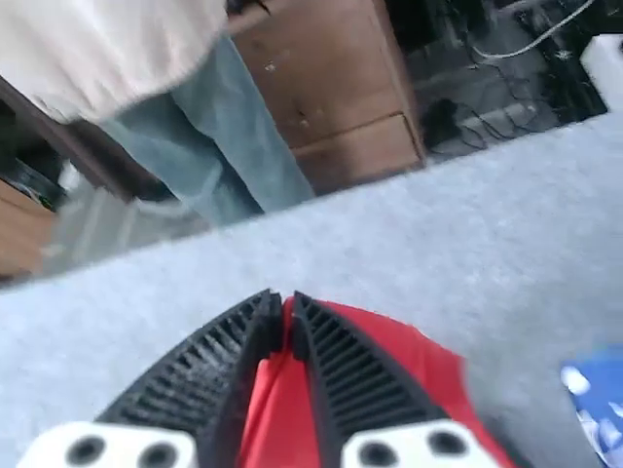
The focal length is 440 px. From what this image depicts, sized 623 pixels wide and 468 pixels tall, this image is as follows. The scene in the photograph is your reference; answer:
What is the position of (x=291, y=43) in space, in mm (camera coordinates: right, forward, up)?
(-33, 974, 408)

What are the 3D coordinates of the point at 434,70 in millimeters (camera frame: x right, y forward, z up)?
(387, 1345, 481)

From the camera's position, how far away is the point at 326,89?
1.08m

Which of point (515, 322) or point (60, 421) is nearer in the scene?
point (515, 322)

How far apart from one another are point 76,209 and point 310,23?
148.1 cm

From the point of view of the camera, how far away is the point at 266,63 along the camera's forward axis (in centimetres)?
100.9

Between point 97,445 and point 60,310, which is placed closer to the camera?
point 97,445

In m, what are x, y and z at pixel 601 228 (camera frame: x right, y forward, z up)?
(0.199, 0.300, 0.001)

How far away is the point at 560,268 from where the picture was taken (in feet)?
0.99

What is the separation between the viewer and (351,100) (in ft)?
3.64

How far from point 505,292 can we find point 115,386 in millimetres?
376

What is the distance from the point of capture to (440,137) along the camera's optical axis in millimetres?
1223

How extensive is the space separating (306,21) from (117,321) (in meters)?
0.73

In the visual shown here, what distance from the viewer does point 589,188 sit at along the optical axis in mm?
315

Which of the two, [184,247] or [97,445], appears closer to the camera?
[97,445]

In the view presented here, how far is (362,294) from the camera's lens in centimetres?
36.3

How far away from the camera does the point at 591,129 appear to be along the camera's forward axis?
333mm

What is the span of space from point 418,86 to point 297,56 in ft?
1.65

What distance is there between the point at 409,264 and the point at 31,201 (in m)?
1.93

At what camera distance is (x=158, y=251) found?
1.663 ft

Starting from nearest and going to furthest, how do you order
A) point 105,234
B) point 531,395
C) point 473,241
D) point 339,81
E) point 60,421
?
point 531,395, point 473,241, point 60,421, point 339,81, point 105,234

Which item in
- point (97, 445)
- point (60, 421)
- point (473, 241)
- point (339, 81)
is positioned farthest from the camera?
point (339, 81)

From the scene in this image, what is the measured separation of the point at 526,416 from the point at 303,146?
102.0cm
